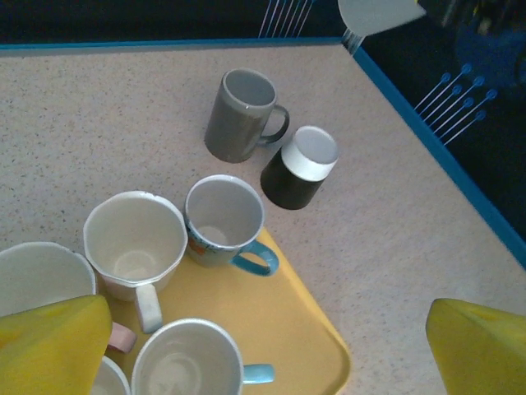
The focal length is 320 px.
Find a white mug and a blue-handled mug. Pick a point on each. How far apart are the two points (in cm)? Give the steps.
White mug: at (136, 239), depth ≈ 33.1 cm
Blue-handled mug: at (223, 207), depth ≈ 36.8 cm
Gap in the image plane ≈ 9.3 cm
Depth gap = 36.8 - 33.1 = 3.7 cm
Straight-line distance = sqrt(gap in the image plane^2 + depth gap^2) = sqrt(9.3^2 + 3.7^2) = 10.0 cm
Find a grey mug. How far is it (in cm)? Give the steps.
Position in the image: (245, 99)
Opposite edges: (237, 162), (262, 75)
Size in the image = sqrt((262 - 237)^2 + (162 - 75)^2) = 91 px
True size ≈ 12.8 cm
Distance from the camera = focal length * true size / size in the image = 320 * 12.8 / 91 = 45.0 cm
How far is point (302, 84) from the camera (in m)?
0.651
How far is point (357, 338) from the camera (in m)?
0.408
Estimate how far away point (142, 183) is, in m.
0.422
